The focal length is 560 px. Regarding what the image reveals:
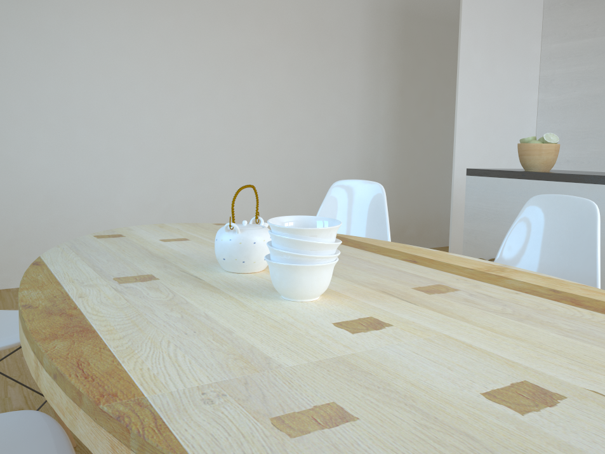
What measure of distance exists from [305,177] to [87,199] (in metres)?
1.93

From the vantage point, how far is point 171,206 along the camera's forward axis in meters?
4.55

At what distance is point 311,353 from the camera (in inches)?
33.3

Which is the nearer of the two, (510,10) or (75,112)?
(75,112)

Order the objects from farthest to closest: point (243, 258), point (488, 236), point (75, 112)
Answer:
point (75, 112)
point (488, 236)
point (243, 258)

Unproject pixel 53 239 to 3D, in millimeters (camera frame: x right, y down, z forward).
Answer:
(-1817, 91, 4120)

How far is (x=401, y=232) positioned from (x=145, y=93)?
2.96m

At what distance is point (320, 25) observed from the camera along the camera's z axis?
16.6 ft

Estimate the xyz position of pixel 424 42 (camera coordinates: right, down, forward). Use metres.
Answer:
(1.27, -1.91, 5.73)

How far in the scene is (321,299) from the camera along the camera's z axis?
3.77ft

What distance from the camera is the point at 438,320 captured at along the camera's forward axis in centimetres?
103

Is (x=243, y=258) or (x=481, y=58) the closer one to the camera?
(x=243, y=258)

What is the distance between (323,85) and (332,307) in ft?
14.2

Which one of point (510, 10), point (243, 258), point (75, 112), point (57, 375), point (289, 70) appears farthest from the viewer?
point (289, 70)

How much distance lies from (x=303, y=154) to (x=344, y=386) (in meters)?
4.49

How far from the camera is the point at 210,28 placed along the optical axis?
4.52 meters

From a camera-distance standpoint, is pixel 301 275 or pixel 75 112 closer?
pixel 301 275

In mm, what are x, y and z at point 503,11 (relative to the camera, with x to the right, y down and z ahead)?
(1594, -1703, 4356)

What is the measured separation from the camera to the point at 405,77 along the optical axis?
18.6 feet

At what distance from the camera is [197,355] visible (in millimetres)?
828

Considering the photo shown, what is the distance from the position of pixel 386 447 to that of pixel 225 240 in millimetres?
827

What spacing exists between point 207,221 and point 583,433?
168 inches

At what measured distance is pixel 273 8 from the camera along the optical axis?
15.7ft
